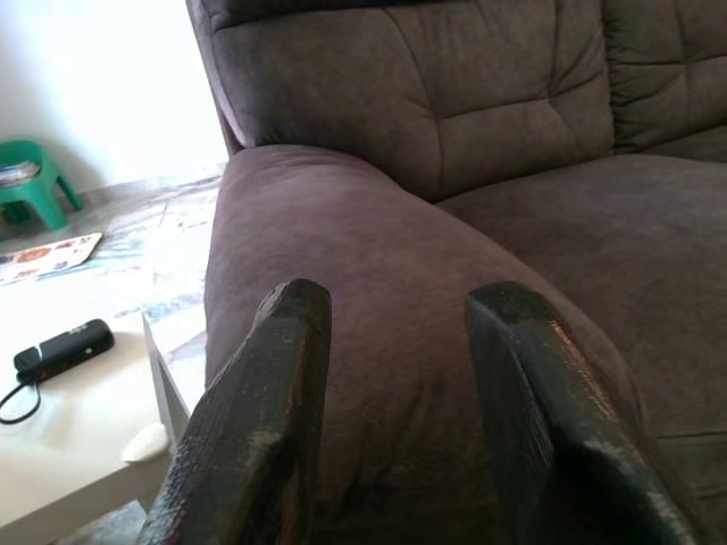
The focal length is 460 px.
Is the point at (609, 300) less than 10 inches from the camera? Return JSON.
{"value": false}

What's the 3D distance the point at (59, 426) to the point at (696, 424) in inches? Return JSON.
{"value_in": 25.8}

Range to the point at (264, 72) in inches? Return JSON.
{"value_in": 26.5}

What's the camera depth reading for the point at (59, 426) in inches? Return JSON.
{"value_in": 21.2}

